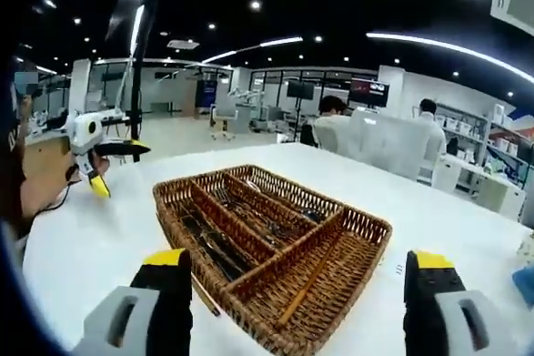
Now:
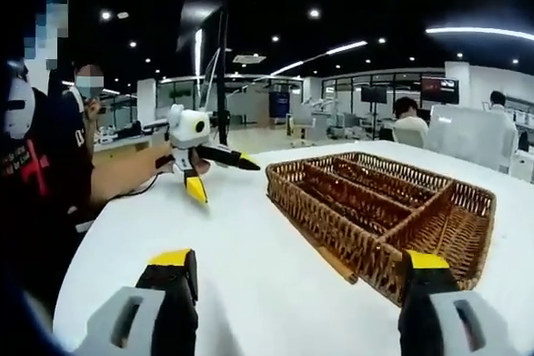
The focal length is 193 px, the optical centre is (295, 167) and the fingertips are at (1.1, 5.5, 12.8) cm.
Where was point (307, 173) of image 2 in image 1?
[194, 191]
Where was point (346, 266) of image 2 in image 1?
[211, 298]
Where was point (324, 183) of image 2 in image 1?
[206, 205]
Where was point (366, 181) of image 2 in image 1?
[251, 201]
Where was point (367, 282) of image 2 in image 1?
[229, 316]
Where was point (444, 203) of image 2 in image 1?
[332, 230]
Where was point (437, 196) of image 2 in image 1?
[315, 230]
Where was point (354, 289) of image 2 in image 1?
[217, 322]
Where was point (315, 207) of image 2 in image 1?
[180, 242]
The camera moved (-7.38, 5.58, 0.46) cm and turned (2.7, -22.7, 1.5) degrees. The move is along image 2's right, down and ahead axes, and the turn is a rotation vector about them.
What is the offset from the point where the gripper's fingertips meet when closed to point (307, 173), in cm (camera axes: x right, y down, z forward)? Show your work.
Same point in image 1: (194, 191)
Lens distortion: too large to triangulate
Estimated depth ~ 37.8 cm
Right of the camera = (x - centre x) * depth / focal length = (307 - 295) * 37.8 / 193 = 2.4 cm
Down from the camera = (y - centre y) * depth / focal length = (173 - 167) * 37.8 / 193 = 1.2 cm
Offset = (right, down, depth) - fingertips = (2.4, 1.2, 37.8) - (1.1, 5.5, 12.8) = (1.3, -4.3, 25.0) cm
Between the fingers? no
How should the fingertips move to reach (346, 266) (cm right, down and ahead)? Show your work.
Same point in image 1: (211, 298)
Lens distortion: too large to triangulate
Estimated depth ~ 17.5 cm
Right of the camera ~ 5.2 cm
Down from the camera ~ 10.1 cm
Offset = (right, down, depth) - fingertips = (5.2, 10.1, 17.5) - (1.1, 5.5, 12.8) = (4.1, 4.6, 4.7) cm
Between the fingers? no
